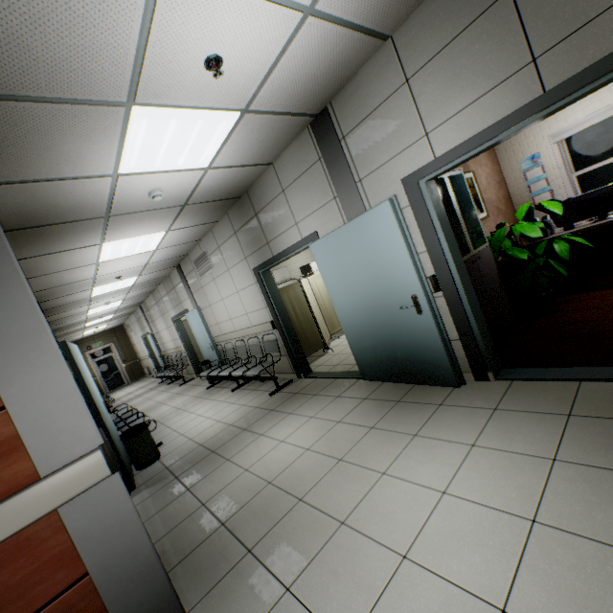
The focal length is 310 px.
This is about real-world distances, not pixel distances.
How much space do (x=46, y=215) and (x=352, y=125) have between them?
133 inches

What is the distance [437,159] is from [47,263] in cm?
533

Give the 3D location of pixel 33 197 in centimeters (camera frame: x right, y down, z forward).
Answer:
(-254, -101, 285)

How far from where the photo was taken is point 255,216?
16.3 ft

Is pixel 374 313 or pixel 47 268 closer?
pixel 374 313

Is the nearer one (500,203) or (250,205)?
(250,205)

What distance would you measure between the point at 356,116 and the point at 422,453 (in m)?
3.22

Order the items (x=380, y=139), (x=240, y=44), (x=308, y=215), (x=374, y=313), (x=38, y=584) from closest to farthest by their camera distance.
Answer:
(x=38, y=584) → (x=240, y=44) → (x=380, y=139) → (x=374, y=313) → (x=308, y=215)

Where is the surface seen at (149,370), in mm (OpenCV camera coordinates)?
(-8303, 3377, 16250)

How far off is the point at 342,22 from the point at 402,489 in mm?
3448

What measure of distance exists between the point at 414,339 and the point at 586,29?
2.58 metres

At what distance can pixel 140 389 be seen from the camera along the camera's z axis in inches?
524

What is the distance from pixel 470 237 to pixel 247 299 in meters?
4.01

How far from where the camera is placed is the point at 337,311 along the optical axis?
4.20 m

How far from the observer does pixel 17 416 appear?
5.21 ft

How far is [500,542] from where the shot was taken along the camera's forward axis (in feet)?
5.17

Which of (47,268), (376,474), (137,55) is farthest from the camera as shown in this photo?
(47,268)

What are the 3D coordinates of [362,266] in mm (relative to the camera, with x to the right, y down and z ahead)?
(647, -459, 3541)

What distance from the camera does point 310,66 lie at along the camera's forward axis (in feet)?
8.56

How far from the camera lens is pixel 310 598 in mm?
1686

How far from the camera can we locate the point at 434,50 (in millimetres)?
2473

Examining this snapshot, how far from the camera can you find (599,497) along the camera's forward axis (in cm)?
160

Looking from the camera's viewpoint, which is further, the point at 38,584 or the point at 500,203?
the point at 500,203
